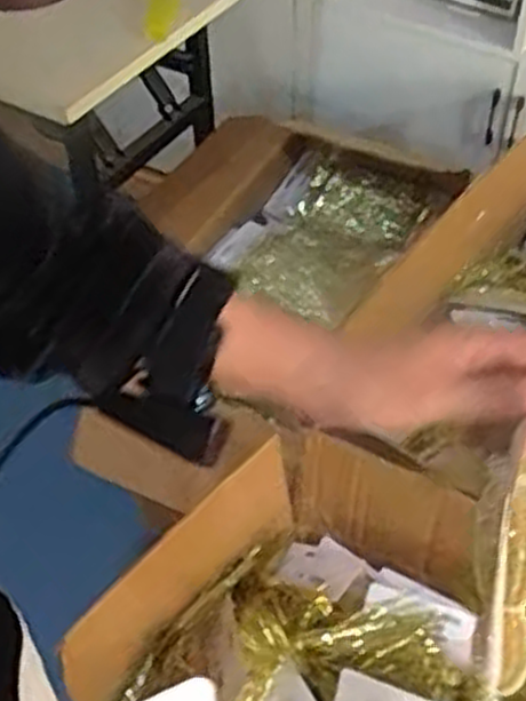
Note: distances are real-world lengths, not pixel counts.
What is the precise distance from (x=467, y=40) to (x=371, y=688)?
1183mm

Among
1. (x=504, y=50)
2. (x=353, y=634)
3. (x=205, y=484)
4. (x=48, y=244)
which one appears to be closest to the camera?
(x=48, y=244)

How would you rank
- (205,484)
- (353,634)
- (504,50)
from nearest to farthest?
(353,634) → (205,484) → (504,50)

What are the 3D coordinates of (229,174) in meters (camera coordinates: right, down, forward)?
(-0.061, -0.320, 1.654)

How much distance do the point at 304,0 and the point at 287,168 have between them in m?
0.349

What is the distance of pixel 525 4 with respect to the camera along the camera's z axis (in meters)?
1.531

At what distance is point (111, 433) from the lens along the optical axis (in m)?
1.233

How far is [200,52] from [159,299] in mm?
1229

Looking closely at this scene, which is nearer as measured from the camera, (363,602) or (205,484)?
(363,602)

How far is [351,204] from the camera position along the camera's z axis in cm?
160.7

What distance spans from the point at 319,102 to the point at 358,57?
128 millimetres

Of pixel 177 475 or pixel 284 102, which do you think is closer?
pixel 177 475

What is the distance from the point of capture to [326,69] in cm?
179.0

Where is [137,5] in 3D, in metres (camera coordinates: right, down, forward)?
(-0.190, -0.526, 1.389)

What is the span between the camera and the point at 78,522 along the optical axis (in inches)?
48.79

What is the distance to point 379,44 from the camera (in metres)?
1.711

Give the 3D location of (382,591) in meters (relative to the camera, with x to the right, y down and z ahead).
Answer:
(0.125, 0.252, 0.952)

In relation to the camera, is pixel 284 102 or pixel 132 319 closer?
pixel 132 319

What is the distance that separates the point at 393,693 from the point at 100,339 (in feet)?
1.704

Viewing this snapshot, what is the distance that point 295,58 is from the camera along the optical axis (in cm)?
179.9

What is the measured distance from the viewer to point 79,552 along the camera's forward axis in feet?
3.997

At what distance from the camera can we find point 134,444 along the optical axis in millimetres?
1232

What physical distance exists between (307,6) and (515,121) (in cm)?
45.9
